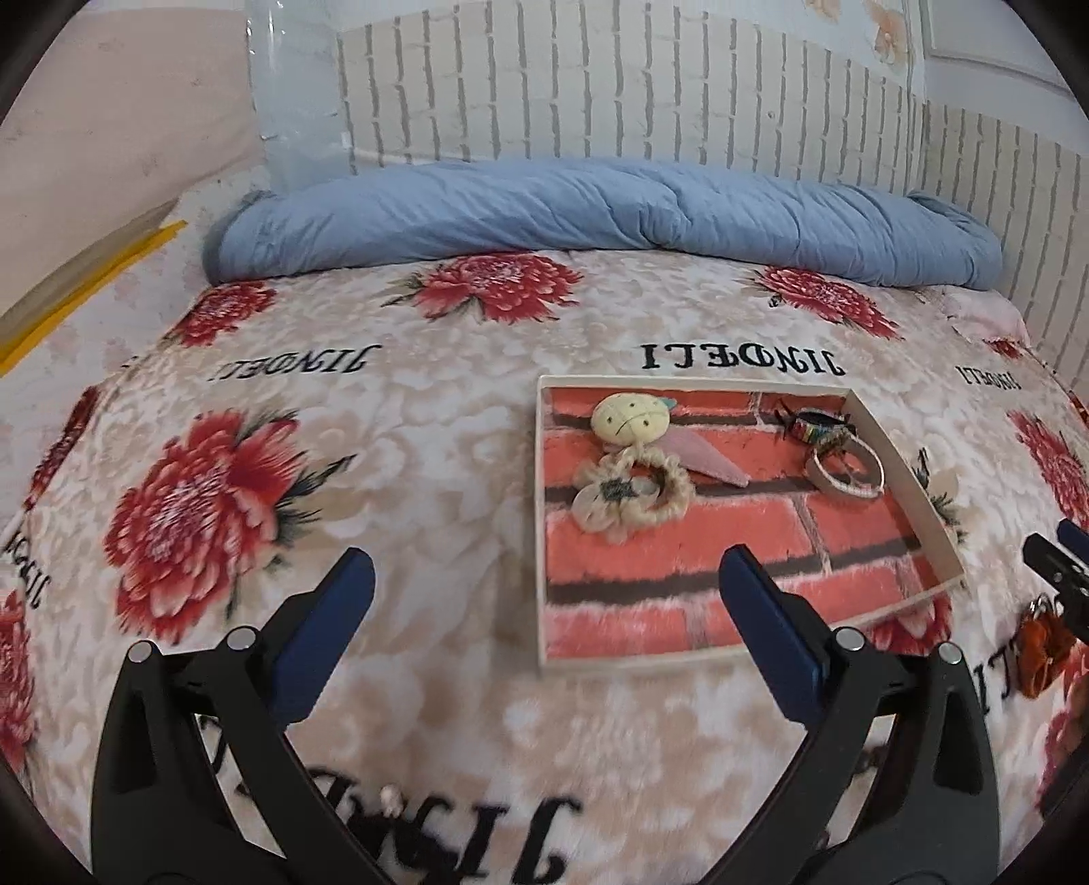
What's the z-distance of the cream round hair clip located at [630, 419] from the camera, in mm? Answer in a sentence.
The cream round hair clip located at [630, 419] lies at roughly 296 millimetres from the camera.

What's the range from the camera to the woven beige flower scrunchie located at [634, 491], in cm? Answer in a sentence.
The camera is separated from the woven beige flower scrunchie located at [634, 491] by 28.0 centimetres.

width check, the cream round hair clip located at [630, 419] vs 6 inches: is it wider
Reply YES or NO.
NO

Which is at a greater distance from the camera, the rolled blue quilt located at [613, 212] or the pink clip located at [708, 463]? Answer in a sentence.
Of the rolled blue quilt located at [613, 212] and the pink clip located at [708, 463], the more distant from the viewpoint is the rolled blue quilt.

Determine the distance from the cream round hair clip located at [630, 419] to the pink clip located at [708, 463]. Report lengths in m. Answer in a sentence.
The cream round hair clip located at [630, 419] and the pink clip located at [708, 463] sit about 0.070 metres from each other.

